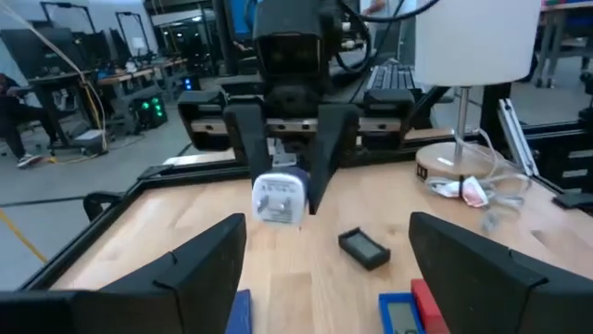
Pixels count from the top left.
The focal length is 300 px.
Suppose a coordinate system puts the blue block at (239, 319) at a lower x than the red block at (431, 318). Toward which image side, left or right, does x increase? Format: JSON
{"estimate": "right"}
If you cut the photo in half but wanted to keep the red block at (431, 318), which half would you throw away, right or left? Format: JSON
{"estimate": "left"}
